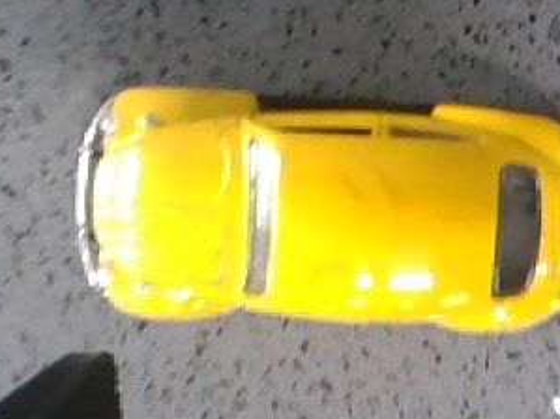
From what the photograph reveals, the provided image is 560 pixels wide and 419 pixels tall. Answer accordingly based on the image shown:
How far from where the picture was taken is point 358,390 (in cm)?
21.4

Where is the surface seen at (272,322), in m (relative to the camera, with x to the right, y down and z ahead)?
(-0.002, 0.026, 0.215)

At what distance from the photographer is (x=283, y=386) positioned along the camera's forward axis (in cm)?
21.6

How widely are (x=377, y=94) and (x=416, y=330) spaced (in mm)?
55

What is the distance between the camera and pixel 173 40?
0.691 ft

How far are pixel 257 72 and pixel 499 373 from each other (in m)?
0.09

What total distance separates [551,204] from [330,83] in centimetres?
5.8

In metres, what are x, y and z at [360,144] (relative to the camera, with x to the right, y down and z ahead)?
(0.015, -0.012, 0.175)

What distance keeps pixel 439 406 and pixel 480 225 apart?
2.28 inches

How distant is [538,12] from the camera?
20.2 centimetres

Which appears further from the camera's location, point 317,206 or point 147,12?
point 147,12

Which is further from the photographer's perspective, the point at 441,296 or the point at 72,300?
the point at 72,300

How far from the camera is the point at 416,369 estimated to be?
21.3cm

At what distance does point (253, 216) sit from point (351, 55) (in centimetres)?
5.0

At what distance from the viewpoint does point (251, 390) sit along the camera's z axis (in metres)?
0.22

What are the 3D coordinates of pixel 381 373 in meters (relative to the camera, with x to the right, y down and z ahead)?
(0.023, 0.038, 0.214)

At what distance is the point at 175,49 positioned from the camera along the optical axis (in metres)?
0.21

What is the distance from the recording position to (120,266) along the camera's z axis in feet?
0.64

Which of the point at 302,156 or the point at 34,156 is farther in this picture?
the point at 34,156

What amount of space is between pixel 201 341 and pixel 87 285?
29 millimetres

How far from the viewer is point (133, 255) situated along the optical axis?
0.19 m
